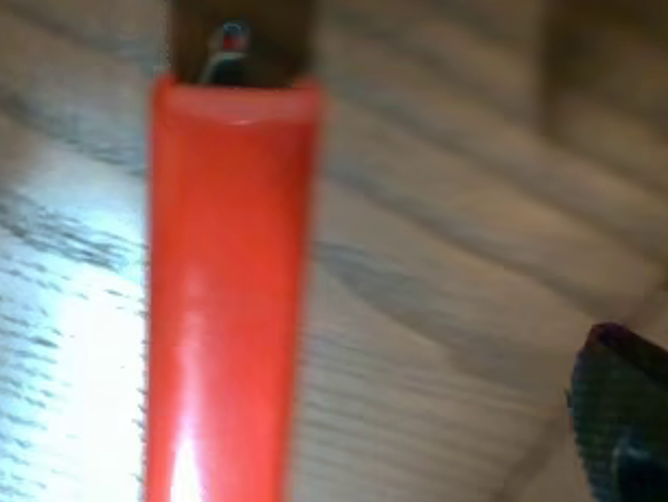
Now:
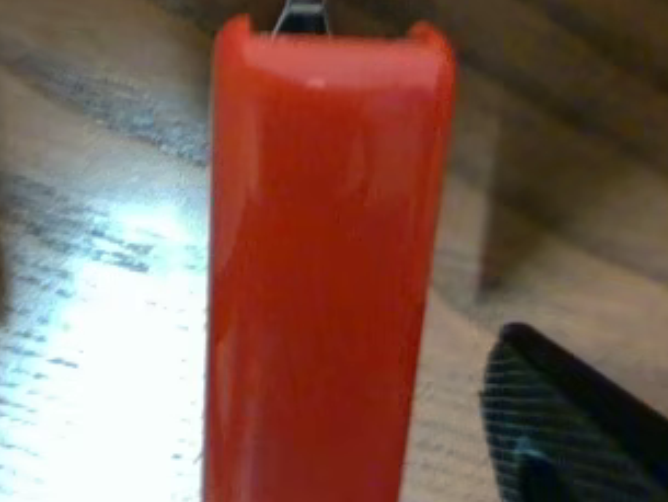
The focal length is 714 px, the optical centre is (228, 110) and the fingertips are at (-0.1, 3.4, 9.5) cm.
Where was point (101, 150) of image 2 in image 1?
[72, 169]
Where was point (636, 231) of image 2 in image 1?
[499, 232]
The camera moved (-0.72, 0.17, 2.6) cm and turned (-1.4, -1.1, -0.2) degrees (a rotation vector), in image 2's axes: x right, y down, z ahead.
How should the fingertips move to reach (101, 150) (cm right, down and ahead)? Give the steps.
Match in image 1: (72, 169)
Lens distortion: small
Without the rotation = (72, 169) rotated by (1.4, 1.1, 0.2) degrees = (86, 151)
Parallax in x = 86 - 101 = -15 px
Pixels from centre = 86 - 228 = -142 px
Depth = (focal length * move right - pixels from centre * move ahead) / parallax = (714 * (-0.72) - (-142) * 2.6) / (-15) = (-514.08 - (-369.2)) / (-15) = -144.88 / (-15) = 9.7 cm
Right of the camera = (x - centre x) * depth / focal length = (101 - 228) * 9.7 / 714 = -1.7 cm
Down from the camera = (y - centre y) * depth / focal length = (150 - 110) * 9.7 / 714 = 0.5 cm
From the fingertips = (right, down, depth) - fingertips = (-1.7, 0.5, 9.7) - (-0.1, 3.4, 9.5) = (-1.6, -2.9, 0.2) cm
Between the fingers? no
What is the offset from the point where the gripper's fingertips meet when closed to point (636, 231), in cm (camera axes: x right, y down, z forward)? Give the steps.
Match in image 1: (499, 232)
Lens distortion: small
Without the rotation = (499, 232) rotated by (1.4, 1.1, 0.2) degrees = (513, 216)
Parallax in x = 513 - 636 = -123 px
Pixels from centre = 513 - 228 = 285 px
Depth = (focal length * move right - pixels from centre * move ahead) / parallax = (714 * (-0.72) - 285 * 2.6) / (-123) = (-514.08 - 741) / (-123) = -1255.08 / (-123) = 10.2 cm
Right of the camera = (x - centre x) * depth / focal length = (636 - 228) * 10.2 / 714 = 5.8 cm
Down from the camera = (y - centre y) * depth / focal length = (231 - 110) * 10.2 / 714 = 1.7 cm
From the fingertips = (right, down, depth) - fingertips = (5.8, 1.7, 10.2) - (-0.1, 3.4, 9.5) = (5.9, -1.7, 0.7) cm
Between the fingers? no
